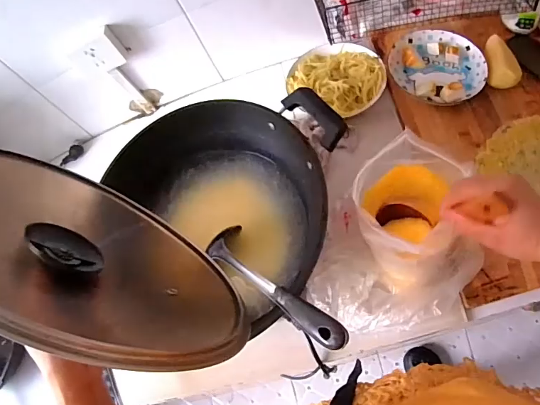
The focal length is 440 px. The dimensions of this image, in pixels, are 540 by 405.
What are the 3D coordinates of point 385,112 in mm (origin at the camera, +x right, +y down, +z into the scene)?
(203, -170, 767)

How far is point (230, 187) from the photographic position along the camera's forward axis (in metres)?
0.670

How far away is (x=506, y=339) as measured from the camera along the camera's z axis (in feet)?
3.875

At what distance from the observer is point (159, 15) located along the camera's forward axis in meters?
0.697

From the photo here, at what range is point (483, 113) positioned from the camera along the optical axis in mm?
708

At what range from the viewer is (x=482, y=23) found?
0.780 m

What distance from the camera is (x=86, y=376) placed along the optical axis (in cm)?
33.2

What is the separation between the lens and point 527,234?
1.086 feet

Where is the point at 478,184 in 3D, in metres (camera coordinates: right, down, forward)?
(0.181, -0.021, 0.353)

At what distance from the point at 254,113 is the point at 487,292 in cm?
43.7

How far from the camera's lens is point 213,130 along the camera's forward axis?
0.648 metres

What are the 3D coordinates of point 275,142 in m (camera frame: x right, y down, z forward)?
(0.006, -0.085, 0.615)

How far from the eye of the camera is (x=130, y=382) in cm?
64.4
